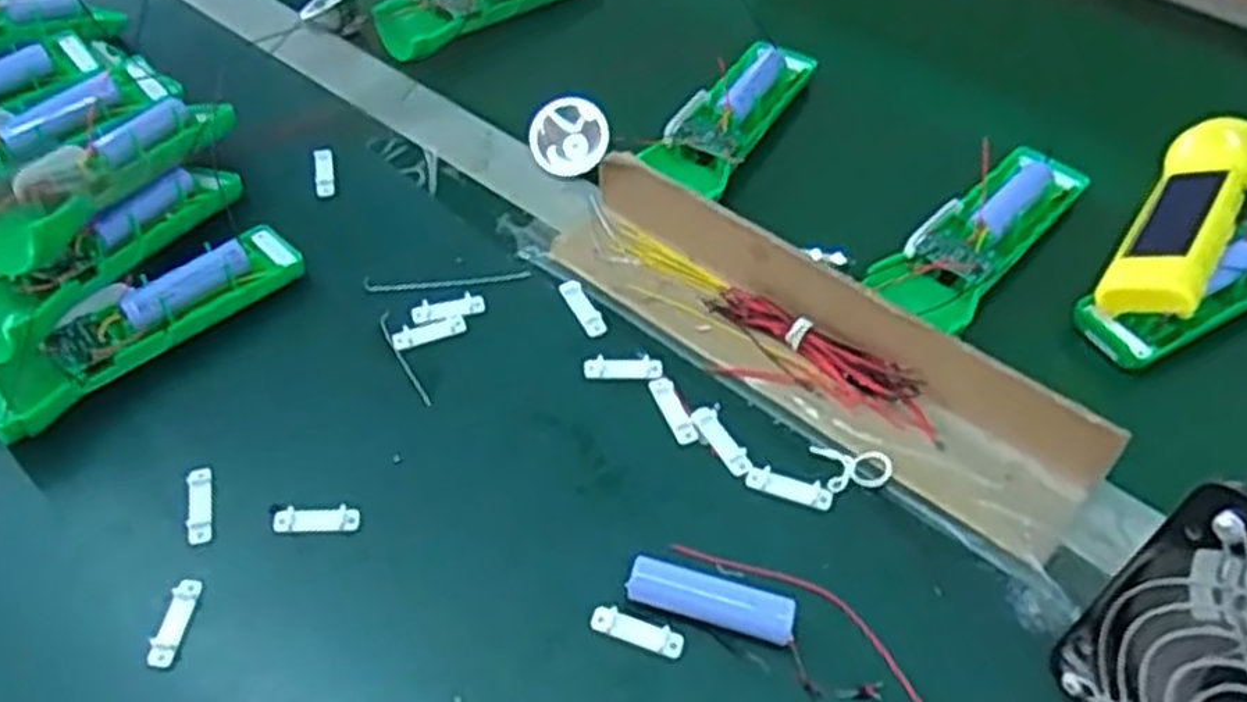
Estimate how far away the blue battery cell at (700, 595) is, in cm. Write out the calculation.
Edge pixels: (628, 573), (795, 624)
Real span ≈ 7.0 cm
Span in pixels = √((795 − 628)² + (624 − 573)²) = 175 px
Focal length ≈ 1040 px
Distance from the camera = focal length × real span ÷ span in pixels = 1040 × 7.0 ÷ 175 = 41.6 cm
